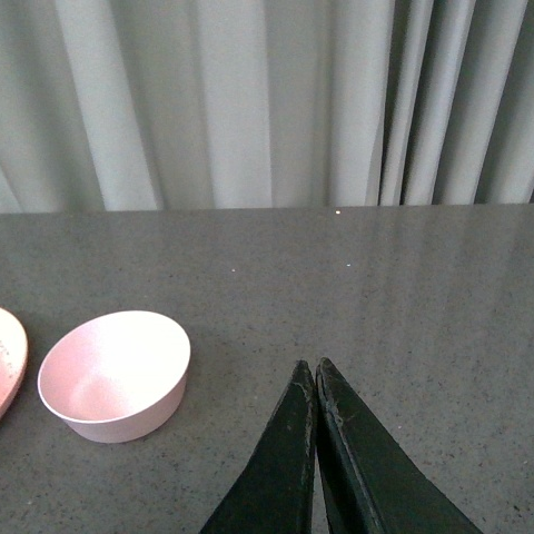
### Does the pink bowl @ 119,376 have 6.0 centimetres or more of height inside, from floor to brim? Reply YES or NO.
NO

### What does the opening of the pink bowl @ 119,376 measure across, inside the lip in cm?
10.8

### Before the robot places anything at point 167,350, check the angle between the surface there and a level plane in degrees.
62

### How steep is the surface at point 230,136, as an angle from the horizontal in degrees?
84

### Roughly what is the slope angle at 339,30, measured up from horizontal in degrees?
83

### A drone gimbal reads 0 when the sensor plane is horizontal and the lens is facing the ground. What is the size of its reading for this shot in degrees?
58

